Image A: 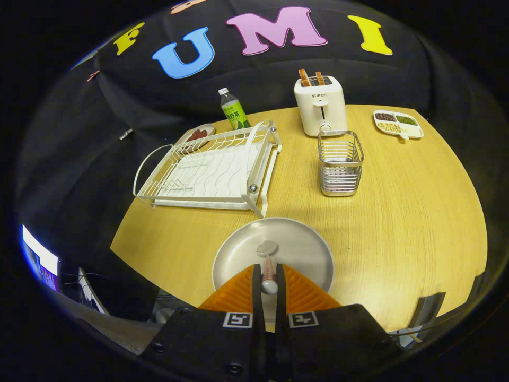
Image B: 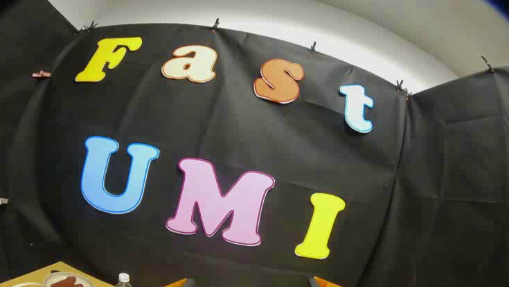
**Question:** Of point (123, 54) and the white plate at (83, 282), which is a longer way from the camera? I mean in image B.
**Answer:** point (123, 54)

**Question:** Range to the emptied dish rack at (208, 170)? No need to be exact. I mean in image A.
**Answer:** 48 centimetres

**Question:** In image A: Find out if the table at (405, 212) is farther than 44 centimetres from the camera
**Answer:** no

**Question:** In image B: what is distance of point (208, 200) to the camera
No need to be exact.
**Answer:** 76 centimetres

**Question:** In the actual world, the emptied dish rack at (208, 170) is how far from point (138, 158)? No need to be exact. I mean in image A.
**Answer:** 71 centimetres

